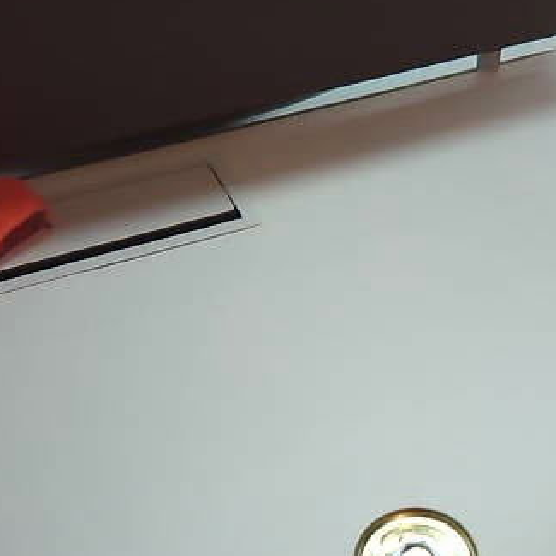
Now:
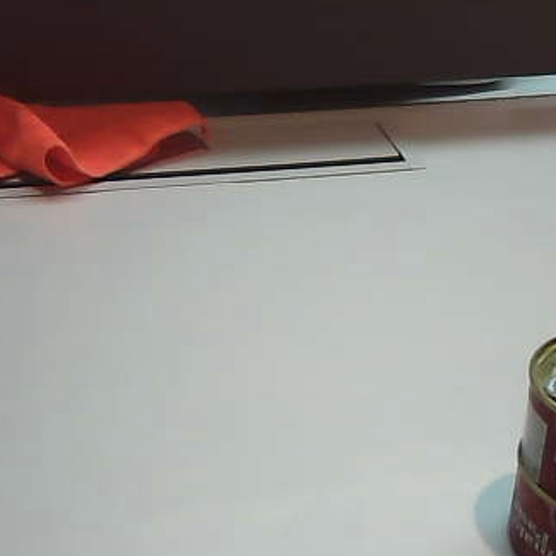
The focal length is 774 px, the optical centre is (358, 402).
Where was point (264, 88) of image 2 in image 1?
[93, 144]
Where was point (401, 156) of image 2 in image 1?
[236, 211]
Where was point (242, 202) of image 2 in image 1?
[98, 299]
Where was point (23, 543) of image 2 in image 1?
out of view
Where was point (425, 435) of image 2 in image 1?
[292, 553]
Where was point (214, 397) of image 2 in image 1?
[115, 547]
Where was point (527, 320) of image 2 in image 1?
[364, 408]
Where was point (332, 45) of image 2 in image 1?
[152, 96]
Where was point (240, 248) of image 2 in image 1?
[107, 362]
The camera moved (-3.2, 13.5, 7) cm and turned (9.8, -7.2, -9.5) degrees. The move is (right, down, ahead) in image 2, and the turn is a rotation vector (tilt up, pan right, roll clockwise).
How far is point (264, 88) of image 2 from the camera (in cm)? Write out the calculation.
Same point in image 1: (93, 144)
Lens distortion: small
With the camera's turn undone = (93, 144) rotated by (-9.8, 7.2, 9.5) degrees = (238, 261)
Disparity in y = 261 - 88 = 173 px
Pixels from centre = 261 - 402 = -141 px
Depth = (focal length · move down - pixels from centre · move ahead) / disparity = (774 · 13.5 - (-141) · 7) / 173 = (10449 - (-987)) / 173 = 11436 / 173 = 66.1 cm
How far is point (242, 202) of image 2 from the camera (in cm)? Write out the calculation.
Same point in image 1: (98, 299)
Lens distortion: small
With the camera's turn undone = (98, 299) rotated by (-9.8, 7.2, 9.5) degrees = (213, 401)
Disparity in y = 401 - 202 = 199 px
Pixels from centre = 401 - 402 = -1 px
Depth = (focal length · move down - pixels from centre · move ahead) / disparity = (774 · 13.5 - (-1) · 7) / 199 = (10449 - (-7)) / 199 = 10456 / 199 = 52.5 cm
